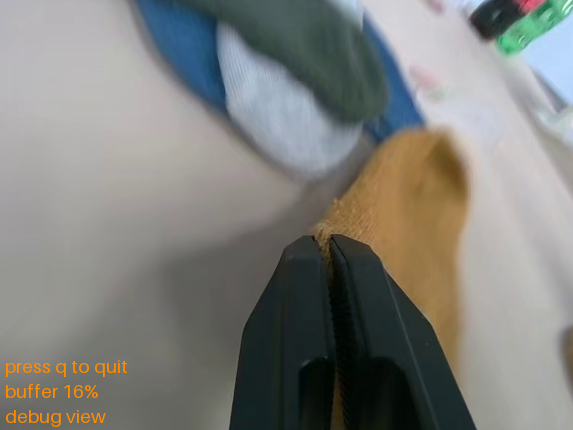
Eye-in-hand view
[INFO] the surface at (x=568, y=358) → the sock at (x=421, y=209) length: 156 mm
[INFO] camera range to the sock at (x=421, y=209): 174 mm
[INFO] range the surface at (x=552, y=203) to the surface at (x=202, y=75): 390 mm
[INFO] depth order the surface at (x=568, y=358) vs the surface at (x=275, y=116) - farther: The surface at (x=568, y=358)
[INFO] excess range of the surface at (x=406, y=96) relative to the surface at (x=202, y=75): 109 mm
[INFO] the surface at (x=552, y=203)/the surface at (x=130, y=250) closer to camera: The surface at (x=130, y=250)
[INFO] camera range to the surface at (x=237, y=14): 140 mm
